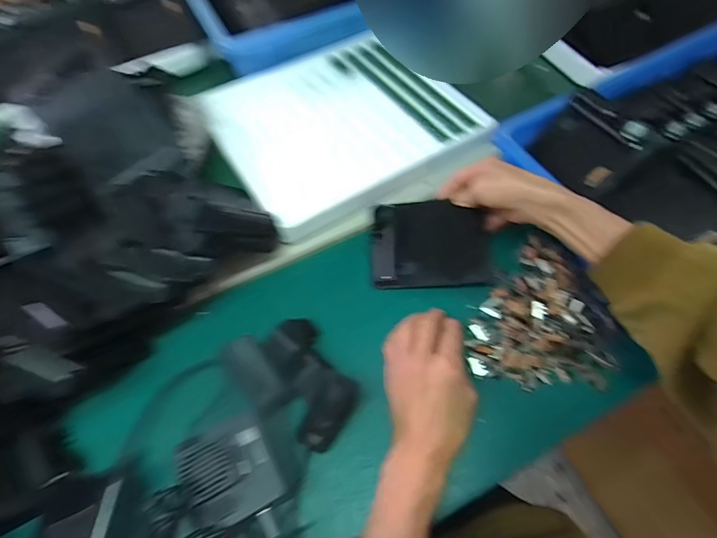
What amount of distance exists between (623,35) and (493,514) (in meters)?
0.740

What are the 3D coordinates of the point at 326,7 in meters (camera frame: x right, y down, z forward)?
(-0.048, -0.400, 0.629)

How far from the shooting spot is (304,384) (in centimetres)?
36.9

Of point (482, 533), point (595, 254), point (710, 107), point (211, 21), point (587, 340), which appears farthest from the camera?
point (211, 21)

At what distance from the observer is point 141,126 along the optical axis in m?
0.515

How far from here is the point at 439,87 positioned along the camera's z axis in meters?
0.600

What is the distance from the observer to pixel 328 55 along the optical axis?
25.80 inches

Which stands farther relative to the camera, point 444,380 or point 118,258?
point 118,258

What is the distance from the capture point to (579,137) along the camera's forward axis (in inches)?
18.40

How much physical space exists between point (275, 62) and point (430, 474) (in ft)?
1.993

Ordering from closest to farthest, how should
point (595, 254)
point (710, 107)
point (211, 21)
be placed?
1. point (595, 254)
2. point (710, 107)
3. point (211, 21)

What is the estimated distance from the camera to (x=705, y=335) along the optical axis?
29.9cm

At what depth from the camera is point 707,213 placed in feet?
1.456

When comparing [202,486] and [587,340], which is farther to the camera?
[587,340]

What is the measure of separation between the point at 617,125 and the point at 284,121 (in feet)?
1.374

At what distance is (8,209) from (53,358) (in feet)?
0.524

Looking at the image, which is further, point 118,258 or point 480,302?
point 480,302

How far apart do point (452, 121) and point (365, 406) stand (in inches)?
15.44

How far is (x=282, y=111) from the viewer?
59.8cm

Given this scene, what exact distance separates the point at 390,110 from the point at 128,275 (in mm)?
404

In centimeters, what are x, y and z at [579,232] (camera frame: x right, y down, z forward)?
(20.3, -3.3, 36.9)

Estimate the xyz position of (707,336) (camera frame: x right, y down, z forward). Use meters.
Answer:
(0.262, 0.051, 0.298)

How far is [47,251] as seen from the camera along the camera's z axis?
14.81 inches
